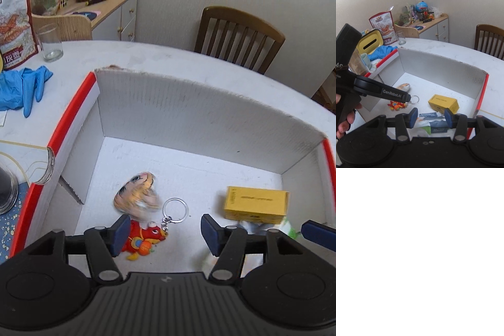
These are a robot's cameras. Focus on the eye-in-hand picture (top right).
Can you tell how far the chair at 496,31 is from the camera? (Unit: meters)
About 0.674 m from the camera.

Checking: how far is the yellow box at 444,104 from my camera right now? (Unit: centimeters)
21.6 cm or so.

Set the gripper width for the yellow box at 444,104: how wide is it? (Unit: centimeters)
It measures about 4.4 cm.

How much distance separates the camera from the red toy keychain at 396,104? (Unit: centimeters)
Maybe 26.6 cm.

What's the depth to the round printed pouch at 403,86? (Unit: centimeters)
The camera is 28.7 cm from the round printed pouch at 403,86.

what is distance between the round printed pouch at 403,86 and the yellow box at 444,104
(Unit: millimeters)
About 141 mm, straight-line.

